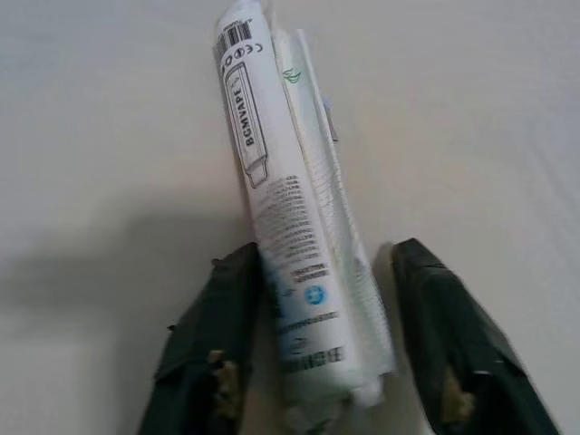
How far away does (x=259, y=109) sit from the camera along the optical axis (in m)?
0.11

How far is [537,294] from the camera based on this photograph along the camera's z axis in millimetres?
106

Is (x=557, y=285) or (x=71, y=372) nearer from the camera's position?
(x=71, y=372)

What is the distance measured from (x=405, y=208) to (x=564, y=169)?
6.7 centimetres

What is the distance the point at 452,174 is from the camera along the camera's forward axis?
0.12 metres

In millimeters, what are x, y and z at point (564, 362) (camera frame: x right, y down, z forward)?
(74, 40, 99)

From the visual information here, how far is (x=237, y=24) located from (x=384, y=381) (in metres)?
0.11

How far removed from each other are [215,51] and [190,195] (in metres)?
0.05

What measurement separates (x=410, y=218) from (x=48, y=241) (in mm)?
95

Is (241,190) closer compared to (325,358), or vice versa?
(325,358)

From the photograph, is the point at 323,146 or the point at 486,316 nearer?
the point at 486,316

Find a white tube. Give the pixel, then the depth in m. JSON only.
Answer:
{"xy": [291, 227], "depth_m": 0.094}

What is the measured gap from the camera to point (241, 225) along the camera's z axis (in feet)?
0.31

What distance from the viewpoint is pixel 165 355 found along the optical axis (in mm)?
64

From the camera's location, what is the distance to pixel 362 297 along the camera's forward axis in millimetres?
88

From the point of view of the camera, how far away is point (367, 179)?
0.10 m

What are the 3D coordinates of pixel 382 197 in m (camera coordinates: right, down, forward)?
(0.026, -0.005, 0.103)

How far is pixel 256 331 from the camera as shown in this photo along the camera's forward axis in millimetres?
92
